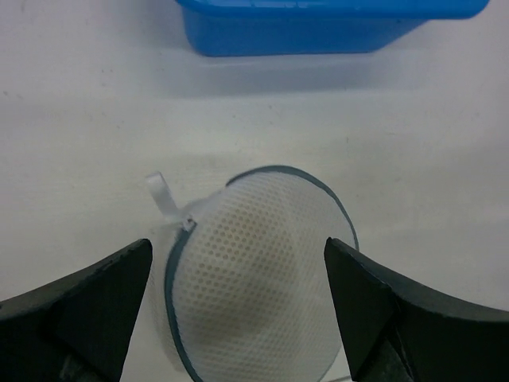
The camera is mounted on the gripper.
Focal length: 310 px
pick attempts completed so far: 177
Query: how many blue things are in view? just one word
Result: one
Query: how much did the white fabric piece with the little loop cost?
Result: i can't tell what it cost from a photo.
Query: Does the hand's line of travel pass the spot at 254,279 at a distance of 2 centimetres or less?
Result: Nope.
Query: Need depth of the spot at 254,279 from the camera.
Result: ~18.5 centimetres.
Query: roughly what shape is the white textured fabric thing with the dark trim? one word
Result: round
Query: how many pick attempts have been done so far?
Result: 177 pick attempts have been done so far.
